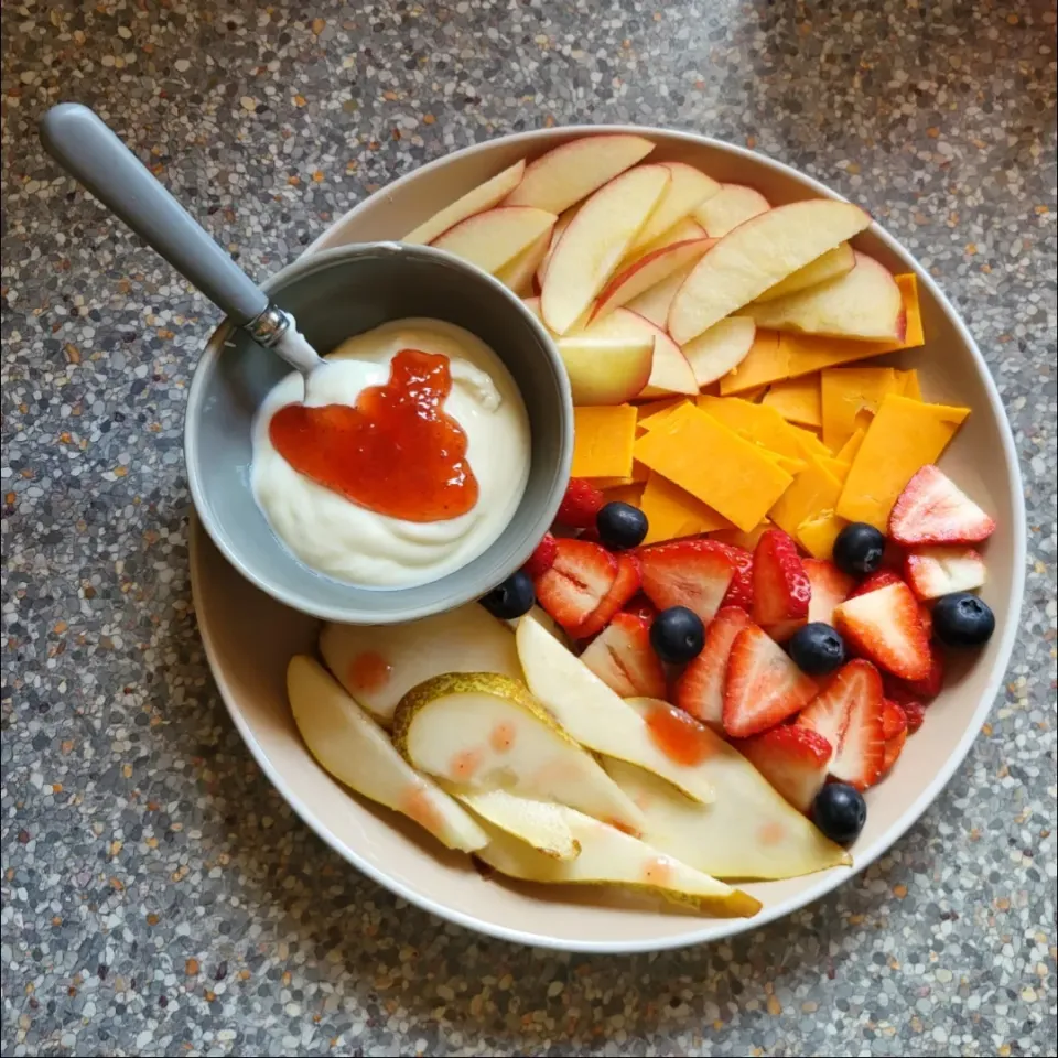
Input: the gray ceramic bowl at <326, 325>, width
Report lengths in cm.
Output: About 11.4 centimetres across.
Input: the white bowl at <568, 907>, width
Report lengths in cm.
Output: 25.2 centimetres, roughly.
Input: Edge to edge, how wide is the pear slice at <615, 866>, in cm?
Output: Looks like 3.3 centimetres.
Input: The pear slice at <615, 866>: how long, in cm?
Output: Best guess, 8.3 centimetres.
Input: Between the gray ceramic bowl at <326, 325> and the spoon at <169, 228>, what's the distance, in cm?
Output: Best guess: 6.9 centimetres.
